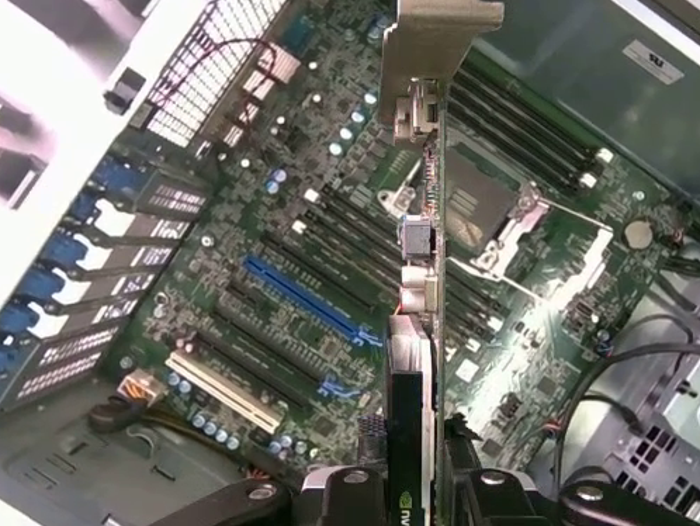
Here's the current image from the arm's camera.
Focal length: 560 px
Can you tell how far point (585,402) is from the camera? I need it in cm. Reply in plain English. Point (585,402) sits 38.7 cm from the camera.
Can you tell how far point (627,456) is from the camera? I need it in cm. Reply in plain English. The distance between the lens and point (627,456) is 38.5 cm.
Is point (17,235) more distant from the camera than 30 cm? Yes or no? no
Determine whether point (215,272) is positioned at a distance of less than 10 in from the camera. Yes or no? no
